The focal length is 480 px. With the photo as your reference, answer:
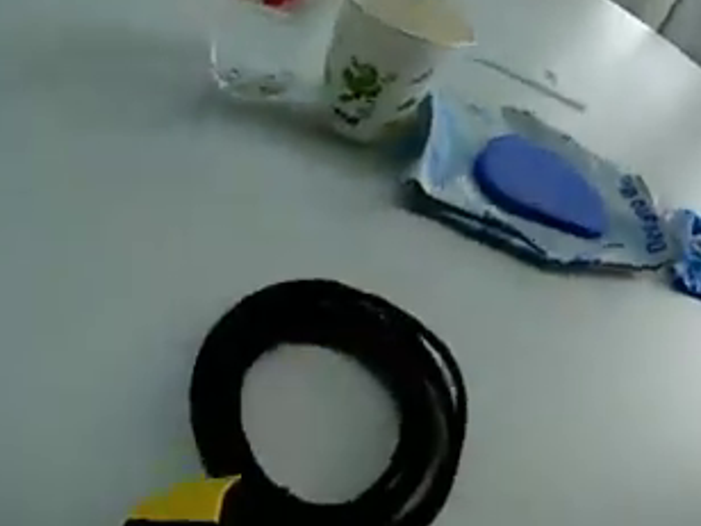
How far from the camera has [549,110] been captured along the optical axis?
1.266ft

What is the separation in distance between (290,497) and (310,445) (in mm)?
27

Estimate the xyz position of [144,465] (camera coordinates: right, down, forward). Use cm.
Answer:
(-7.9, 6.8, 15.0)

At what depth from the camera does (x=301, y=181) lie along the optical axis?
0.807ft

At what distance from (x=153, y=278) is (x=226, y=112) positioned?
0.108m

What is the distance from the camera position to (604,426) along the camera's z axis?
0.708 feet

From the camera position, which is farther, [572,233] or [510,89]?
[510,89]

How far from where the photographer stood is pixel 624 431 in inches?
8.56

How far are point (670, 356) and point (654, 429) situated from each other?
0.213 ft

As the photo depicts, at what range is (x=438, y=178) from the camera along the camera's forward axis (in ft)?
0.850

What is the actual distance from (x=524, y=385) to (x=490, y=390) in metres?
0.021

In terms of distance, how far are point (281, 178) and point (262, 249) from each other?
1.73 inches

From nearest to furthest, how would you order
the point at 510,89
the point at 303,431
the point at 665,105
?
1. the point at 303,431
2. the point at 510,89
3. the point at 665,105

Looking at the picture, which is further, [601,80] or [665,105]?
[665,105]

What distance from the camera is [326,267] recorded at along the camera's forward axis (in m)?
0.222

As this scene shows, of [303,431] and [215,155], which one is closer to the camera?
[303,431]

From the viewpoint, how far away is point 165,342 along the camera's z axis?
0.586 ft

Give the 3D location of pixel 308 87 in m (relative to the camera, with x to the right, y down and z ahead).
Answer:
(-0.031, -0.107, 0.289)

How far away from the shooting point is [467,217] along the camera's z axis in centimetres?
26.0

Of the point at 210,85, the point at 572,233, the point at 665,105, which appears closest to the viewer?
the point at 210,85

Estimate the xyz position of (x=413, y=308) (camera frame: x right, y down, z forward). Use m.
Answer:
(0.029, 0.021, 0.224)

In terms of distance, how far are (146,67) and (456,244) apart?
0.213 metres

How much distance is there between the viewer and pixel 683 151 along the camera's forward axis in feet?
1.567
